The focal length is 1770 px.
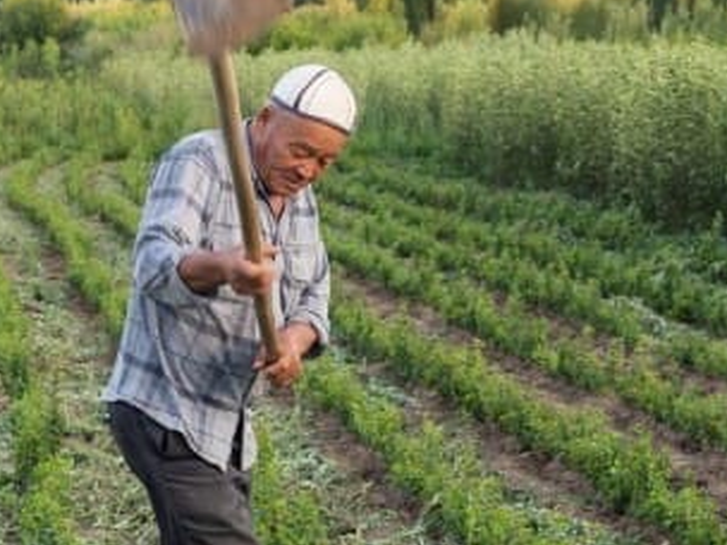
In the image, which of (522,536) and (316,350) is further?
(522,536)

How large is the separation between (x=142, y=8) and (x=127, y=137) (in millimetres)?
34067

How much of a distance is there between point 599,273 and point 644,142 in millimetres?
3361

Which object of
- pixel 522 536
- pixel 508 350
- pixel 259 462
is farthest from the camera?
pixel 508 350

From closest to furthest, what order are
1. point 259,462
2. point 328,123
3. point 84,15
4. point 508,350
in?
1. point 328,123
2. point 259,462
3. point 508,350
4. point 84,15

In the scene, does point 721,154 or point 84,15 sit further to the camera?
point 84,15

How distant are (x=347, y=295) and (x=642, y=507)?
6.52 m

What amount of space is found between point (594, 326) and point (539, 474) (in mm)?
3636

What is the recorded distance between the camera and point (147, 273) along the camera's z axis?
178 inches

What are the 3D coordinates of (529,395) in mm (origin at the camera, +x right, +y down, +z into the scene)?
(939, 700, 10146)

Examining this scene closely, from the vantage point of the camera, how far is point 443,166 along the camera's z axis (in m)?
23.3

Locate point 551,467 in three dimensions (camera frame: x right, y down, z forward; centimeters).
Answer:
(93, 97, 889)

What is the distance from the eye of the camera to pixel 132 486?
8759mm

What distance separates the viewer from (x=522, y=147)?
20.9 m

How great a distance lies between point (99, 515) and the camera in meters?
8.24

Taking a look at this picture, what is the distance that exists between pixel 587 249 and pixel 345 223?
12.3 feet

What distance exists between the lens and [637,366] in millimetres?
10883

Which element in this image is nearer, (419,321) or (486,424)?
(486,424)

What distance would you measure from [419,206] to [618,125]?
2.60 m

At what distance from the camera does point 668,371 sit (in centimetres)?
1098

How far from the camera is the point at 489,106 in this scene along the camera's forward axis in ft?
70.3

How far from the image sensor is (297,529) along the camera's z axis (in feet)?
23.9

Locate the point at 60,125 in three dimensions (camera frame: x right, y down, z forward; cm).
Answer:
(-540, -263, 3127)
